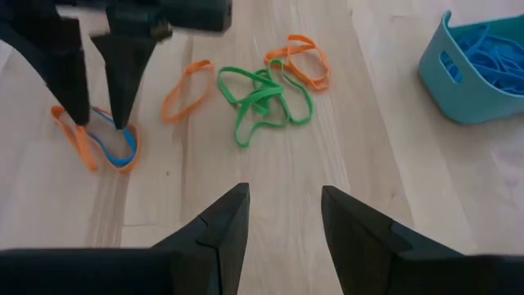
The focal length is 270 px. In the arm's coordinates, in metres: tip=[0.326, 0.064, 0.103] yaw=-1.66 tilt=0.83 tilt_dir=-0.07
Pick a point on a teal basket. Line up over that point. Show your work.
Teal basket: pixel (472, 102)
Spot straight below the gripper: (278, 236)
Error right in the picture ≈ 0.167 m
Error up in the picture ≈ 0.105 m
Picture right, in the arm's axes = (cos(yaw), sin(yaw)) = (cos(-1.66), sin(-1.66)) = (-0.089, -0.996)
Picture up, in the arm's axes = (-sin(yaw), cos(yaw)) = (0.996, -0.089)
Move = error right × picture right + error up × picture up = 0.167 × (-0.089, -0.996) + 0.105 × (0.996, -0.089) = (0.090, -0.176) m
New position = tip + move = (0.326, 0.064) + (0.090, -0.176) = (0.416, -0.112) m
Distance to move = √(0.090² + (-0.176)²) = 0.198 m
Lined up already (within 0.02 m)? 0.198 ≥ 0.02, so no
